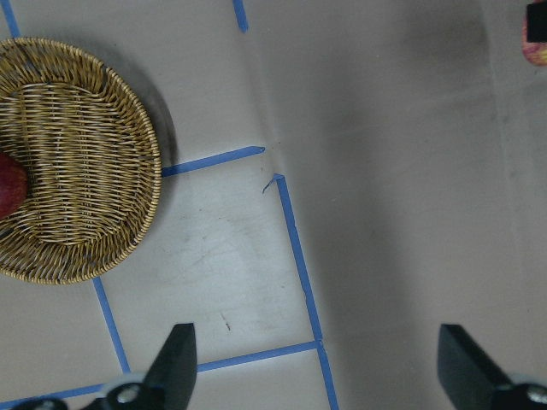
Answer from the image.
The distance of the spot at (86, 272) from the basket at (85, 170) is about 4.3 in.
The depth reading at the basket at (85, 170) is 17.0 in.
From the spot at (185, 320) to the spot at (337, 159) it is 10.0 in.
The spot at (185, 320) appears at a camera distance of 18.3 in.
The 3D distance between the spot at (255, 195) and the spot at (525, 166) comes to 11.4 in.
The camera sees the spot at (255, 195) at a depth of 17.2 in.
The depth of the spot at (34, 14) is 16.1 in.
